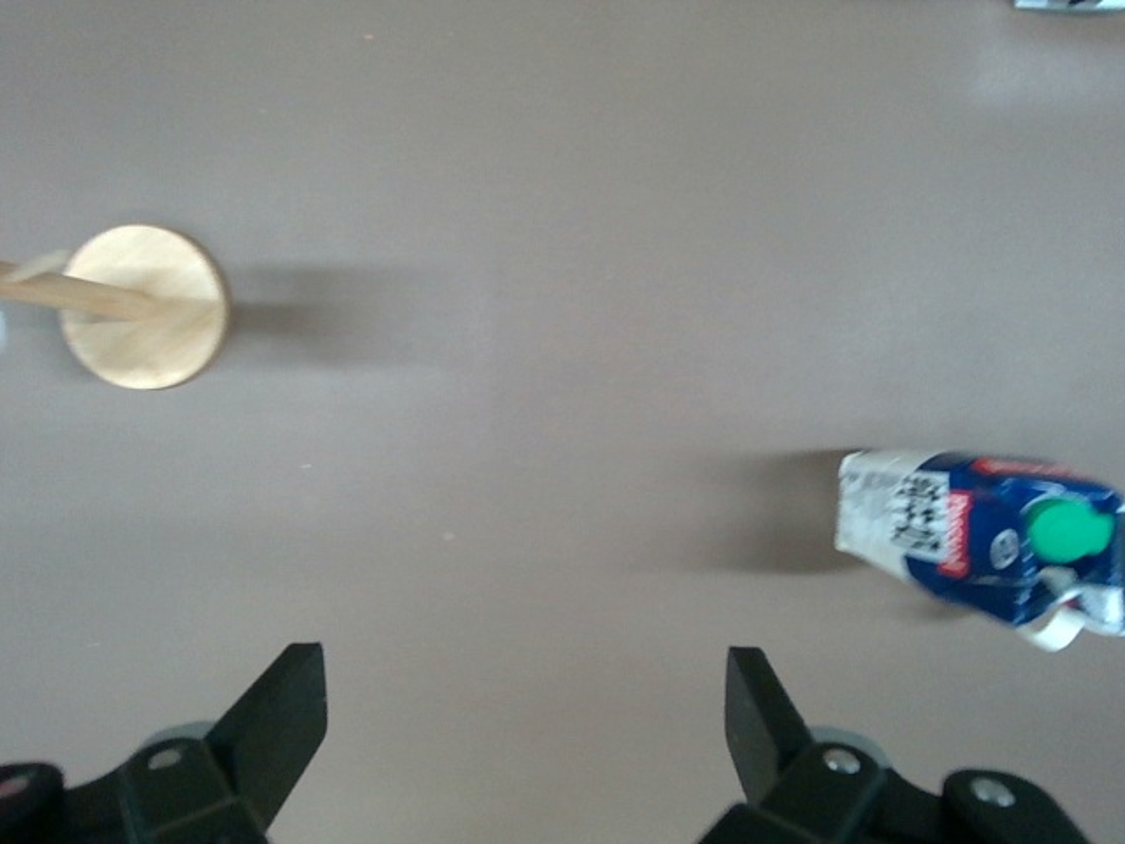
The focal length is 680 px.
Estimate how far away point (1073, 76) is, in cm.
49.9
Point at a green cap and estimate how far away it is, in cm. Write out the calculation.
Pixel: (1067, 531)
Edges: (1071, 500), (1071, 561)
Size in the image = 561 - 500 = 61 px
True size ~ 3.0 cm
Distance from the camera = focal length * true size / size in the image = 680 * 3.0 / 61 = 33.4 cm
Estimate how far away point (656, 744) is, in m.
0.539
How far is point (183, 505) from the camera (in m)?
0.537
